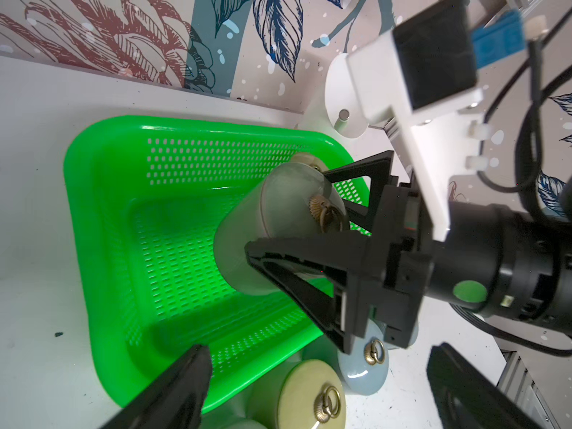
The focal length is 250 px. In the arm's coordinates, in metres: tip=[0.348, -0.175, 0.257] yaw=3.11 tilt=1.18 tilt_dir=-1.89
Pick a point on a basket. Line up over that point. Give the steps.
Basket: pixel (159, 176)
Spot straight below the gripper: (218, 379)
Gap right in the picture ≈ -0.102 m
Gap up in the picture ≈ 0.196 m
Picture right, in the arm's axes = (cos(yaw), sin(yaw)) = (cos(3.11), sin(3.11)) = (-1.000, 0.032)
Picture up, in the arm's axes = (-sin(yaw), cos(yaw)) = (-0.032, -1.000)
Move = gap right × picture right + gap up × picture up = -0.102 × (-1.000, 0.032) + 0.196 × (-0.032, -1.000) = (0.096, -0.199) m
Goal = tip + move = (0.348, -0.175) + (0.096, -0.199) = (0.444, -0.374) m
Distance to move = √(0.096² + (-0.199)²) = 0.221 m
Lined up before moving (within 0.02 m)? 0.221 ≥ 0.02, so no
